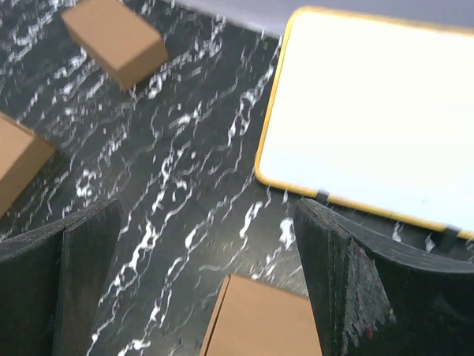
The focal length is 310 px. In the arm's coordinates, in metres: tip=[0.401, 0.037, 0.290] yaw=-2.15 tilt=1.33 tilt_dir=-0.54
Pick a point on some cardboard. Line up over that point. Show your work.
Cardboard: at (9, 154)
Spot straight below the gripper: (238, 273)
Gap right in the image ≈ -0.320 m
Gap up in the image ≈ 0.162 m
Image right, in the arm's axes = (cos(yaw), sin(yaw)) = (cos(-2.15), sin(-2.15)) = (-0.547, -0.837)
Image up, in the arm's axes = (-sin(yaw), cos(yaw)) = (0.837, -0.547)
Move = gap right * image right + gap up * image up = -0.320 * (-0.547, -0.837) + 0.162 * (0.837, -0.547) = (0.311, 0.179) m
Target = tip + move = (0.401, 0.037) + (0.311, 0.179) = (0.712, 0.216) m
Distance to move = sqrt(0.311^2 + 0.179^2) = 0.359 m
Already lined up (within 0.02 m)? 0.359 >= 0.02, so no
